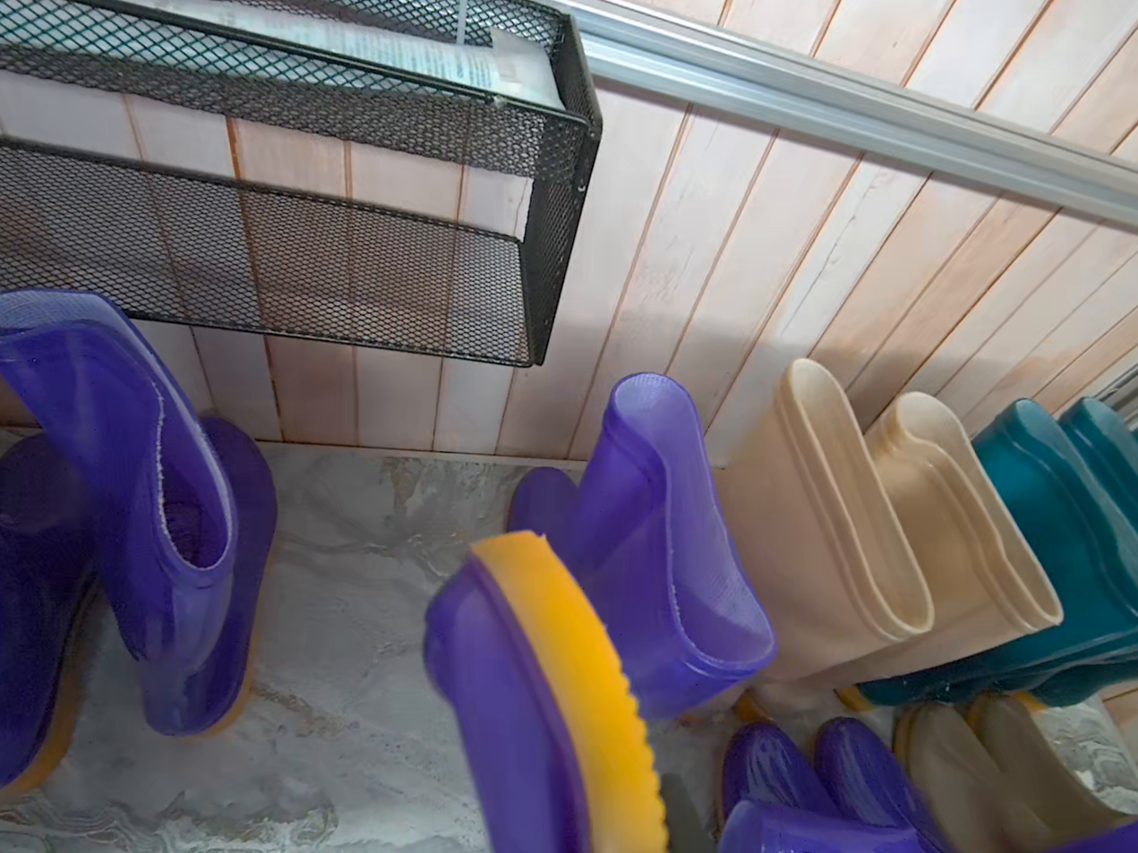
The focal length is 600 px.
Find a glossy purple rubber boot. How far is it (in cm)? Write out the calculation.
Position in the image: (637, 533)
Endpoints: (593, 453), (751, 676)
Span in pixels = √((751 − 593)² + (676 − 453)²) = 273 px
Physical span ≈ 14.1 cm
Distance from the camera = focal length × physical span ÷ span in pixels = 600 × 14.1 ÷ 273 = 31.0 cm
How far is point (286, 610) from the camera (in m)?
0.47
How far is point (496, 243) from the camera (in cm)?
39.0
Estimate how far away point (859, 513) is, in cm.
32.9
